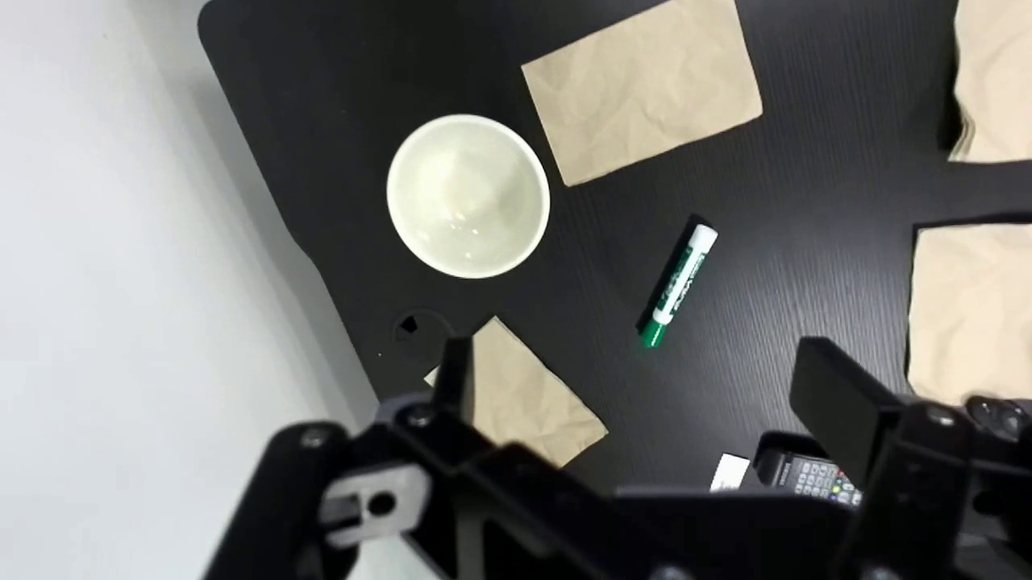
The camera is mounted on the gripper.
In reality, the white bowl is one hundred twenty-six millimetres wide.
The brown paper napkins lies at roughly four hundred sixty-six millimetres from the camera.
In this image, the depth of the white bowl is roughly five hundred five millimetres.
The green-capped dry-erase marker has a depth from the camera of five hundred twelve millimetres.
